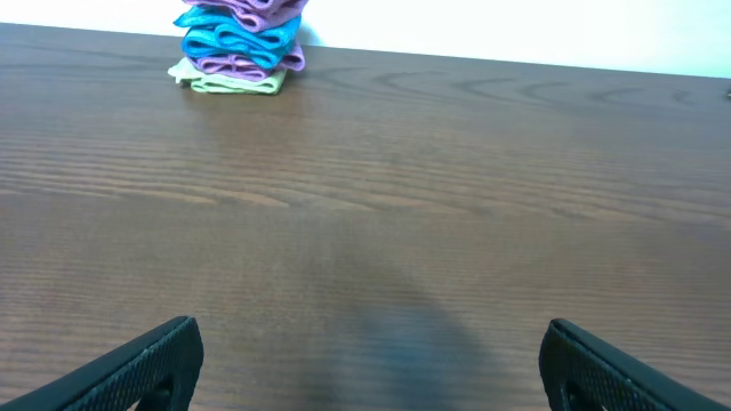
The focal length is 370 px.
Question: How far should the end effector advance along its axis to be level with the purple cloth located at column 257, row 18?
(A) 354 mm
(B) 106 mm
(C) 194 mm
(D) 58 mm
Answer: A

Question: Does the end effector have to travel left to line up with the green cloth located at column 207, row 83?
(A) Yes
(B) No
Answer: A

Question: In the camera's picture, would you move the gripper up or down to point at the green cloth located at column 207, row 83?
(A) down
(B) up
Answer: B

Question: Horizontal alignment with the purple cloth located at column 257, row 18 requires moving which way, left or right?
(A) right
(B) left
Answer: B

Question: Up or down relative to the camera picture to get the arm pointing at the purple cloth located at column 257, row 18?
(A) up
(B) down
Answer: A

Question: Advance the TCP 300 mm along its approach direction: would it remain short of the green cloth located at column 207, row 83?
(A) No
(B) Yes
Answer: B

